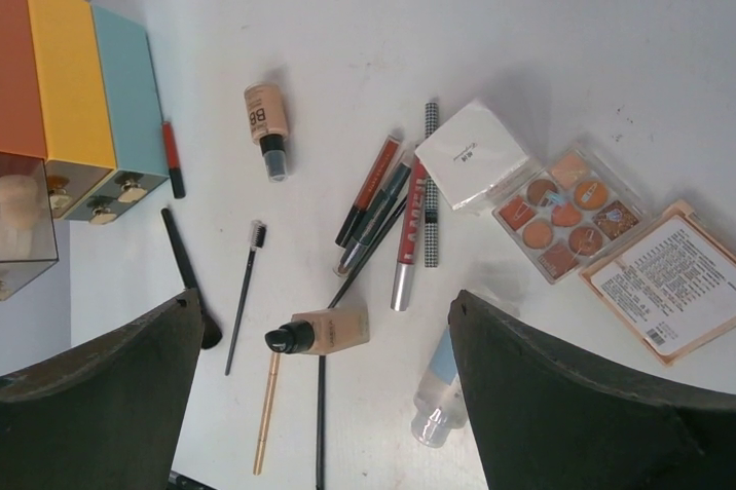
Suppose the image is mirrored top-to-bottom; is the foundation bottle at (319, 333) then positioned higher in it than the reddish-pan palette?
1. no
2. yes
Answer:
2
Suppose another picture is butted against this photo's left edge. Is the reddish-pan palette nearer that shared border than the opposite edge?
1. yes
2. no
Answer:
2
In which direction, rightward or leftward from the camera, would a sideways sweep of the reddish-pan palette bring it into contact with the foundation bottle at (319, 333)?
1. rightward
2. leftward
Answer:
2
